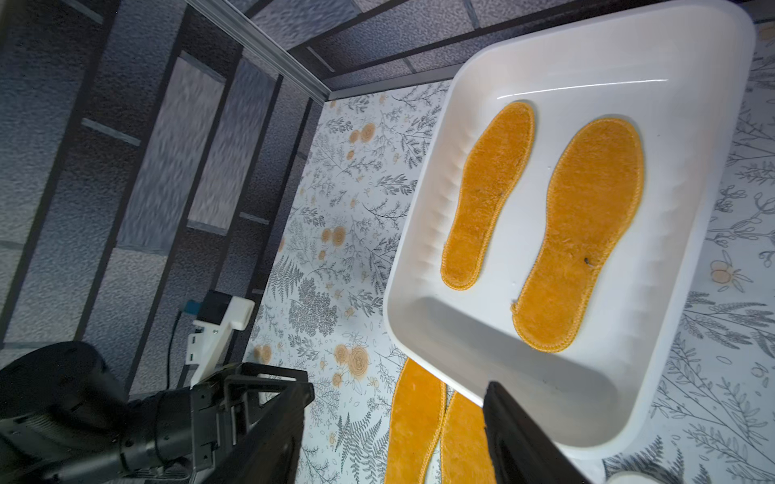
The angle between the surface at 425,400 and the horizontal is 3 deg.
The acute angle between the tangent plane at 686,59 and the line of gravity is 1 deg.
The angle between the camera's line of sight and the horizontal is 49 deg.
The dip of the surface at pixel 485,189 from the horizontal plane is 3 deg.
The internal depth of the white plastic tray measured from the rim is 7cm.
